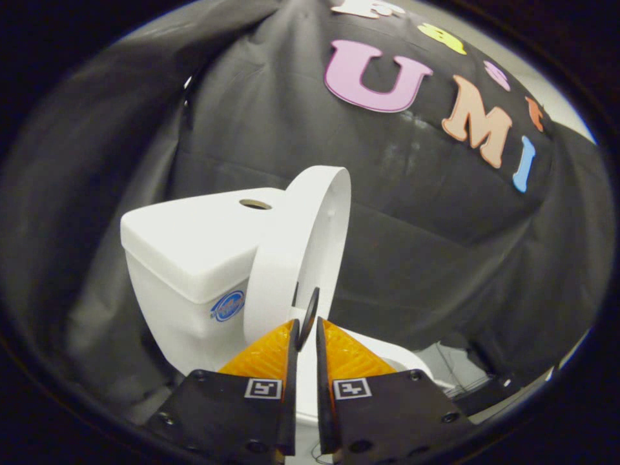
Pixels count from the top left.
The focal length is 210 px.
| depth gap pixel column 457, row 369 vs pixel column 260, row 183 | 11 cm |
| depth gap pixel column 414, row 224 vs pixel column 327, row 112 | 13 cm |
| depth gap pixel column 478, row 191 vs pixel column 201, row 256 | 41 cm |
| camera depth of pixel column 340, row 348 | 10 cm |
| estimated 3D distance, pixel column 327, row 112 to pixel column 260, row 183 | 29 cm |
